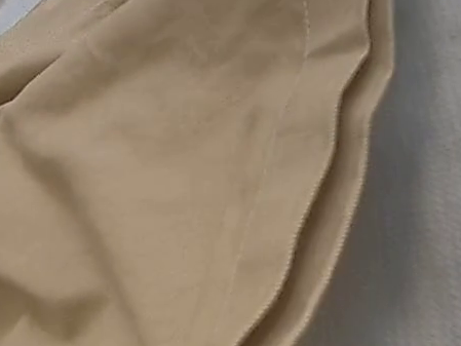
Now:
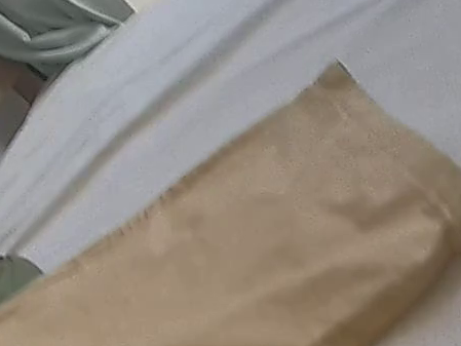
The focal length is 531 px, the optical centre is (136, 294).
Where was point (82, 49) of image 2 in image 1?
out of view
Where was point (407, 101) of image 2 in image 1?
out of view
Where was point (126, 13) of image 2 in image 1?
out of view
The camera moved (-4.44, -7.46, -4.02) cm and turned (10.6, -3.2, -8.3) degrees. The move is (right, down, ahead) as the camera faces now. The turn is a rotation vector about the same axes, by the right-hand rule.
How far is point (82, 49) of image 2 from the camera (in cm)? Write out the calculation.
In image 1: out of view, so can't triangulate
Depth by eye ≈ 127.7 cm
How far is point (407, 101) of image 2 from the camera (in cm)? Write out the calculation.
In image 1: out of view, so can't triangulate
Depth by eye ≈ 31.7 cm
